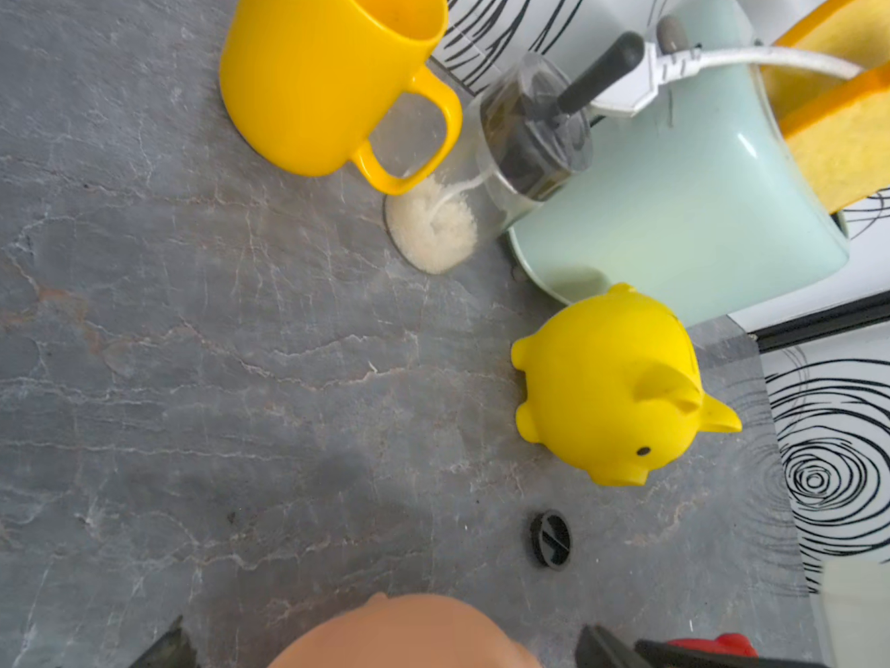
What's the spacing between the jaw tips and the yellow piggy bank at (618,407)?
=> About 21.8 centimeters from the yellow piggy bank at (618,407).
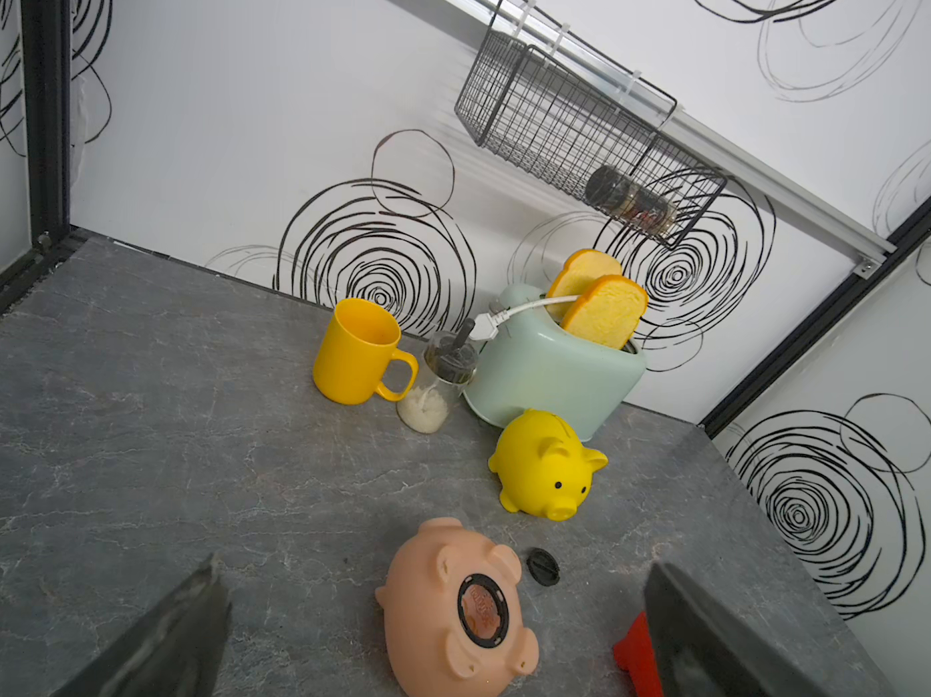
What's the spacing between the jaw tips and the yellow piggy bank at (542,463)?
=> About 41.8 centimeters from the yellow piggy bank at (542,463).
